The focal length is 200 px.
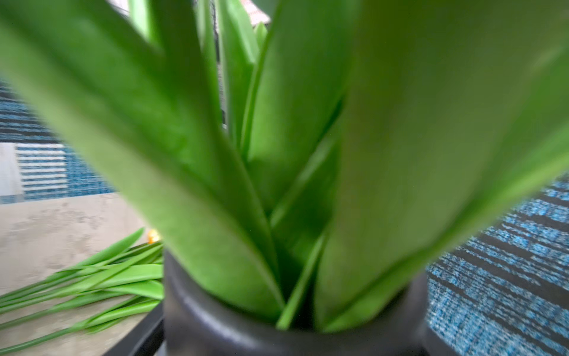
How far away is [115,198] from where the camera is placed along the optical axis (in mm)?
487

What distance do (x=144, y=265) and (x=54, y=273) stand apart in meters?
0.125

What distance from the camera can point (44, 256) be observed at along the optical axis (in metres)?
0.303

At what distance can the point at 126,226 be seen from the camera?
39.8 cm

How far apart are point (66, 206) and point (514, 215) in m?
0.716

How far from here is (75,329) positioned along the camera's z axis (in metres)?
0.219

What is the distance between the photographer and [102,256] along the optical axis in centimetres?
29.2

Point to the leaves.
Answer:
(277,123)

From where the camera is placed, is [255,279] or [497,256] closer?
[255,279]

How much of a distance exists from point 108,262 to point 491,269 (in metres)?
0.445

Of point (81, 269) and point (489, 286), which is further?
point (81, 269)

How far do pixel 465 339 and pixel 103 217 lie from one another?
611mm

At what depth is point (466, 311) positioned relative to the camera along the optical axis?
0.725 ft

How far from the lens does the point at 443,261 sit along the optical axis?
233 millimetres

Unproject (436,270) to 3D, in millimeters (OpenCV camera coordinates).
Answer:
(185, 106, 238)

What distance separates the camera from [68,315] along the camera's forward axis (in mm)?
234

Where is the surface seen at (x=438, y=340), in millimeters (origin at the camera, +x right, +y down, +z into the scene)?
(43, 43, 55)

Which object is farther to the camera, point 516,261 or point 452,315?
point 452,315
